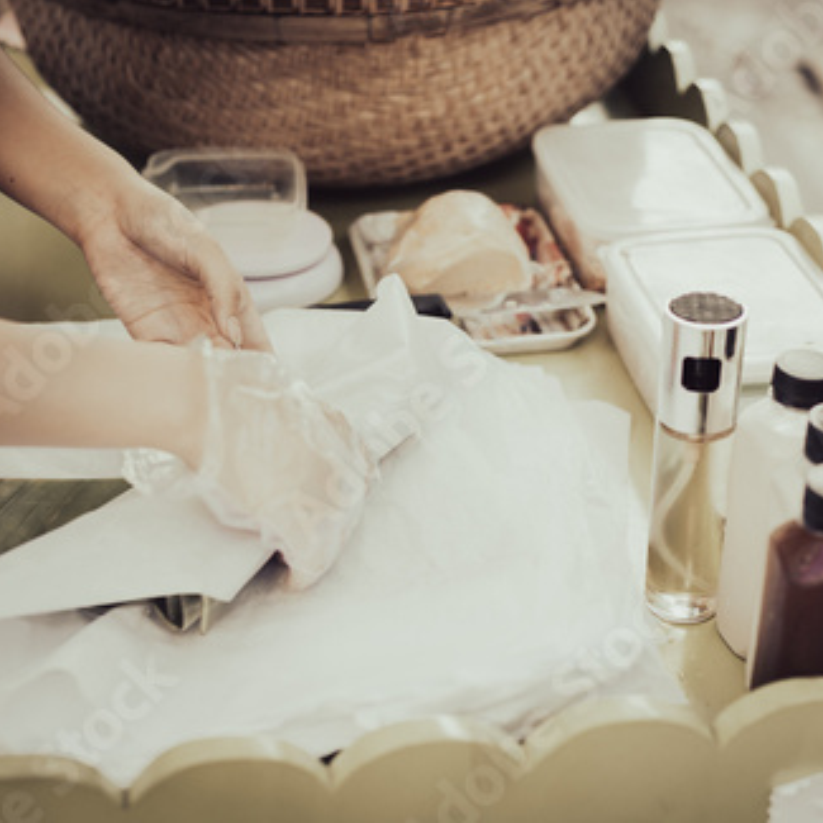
I'm curious how wide the food item at <459, 249> is. Measured across, the food item at <459, 249> comes to 0.3 feet.
Order the disposable plastic glove at <269, 462> and the white lidded container at <738, 277> by distance to the camera: which is closest? The nearer to the camera, of the disposable plastic glove at <269, 462> and the white lidded container at <738, 277>, is the disposable plastic glove.
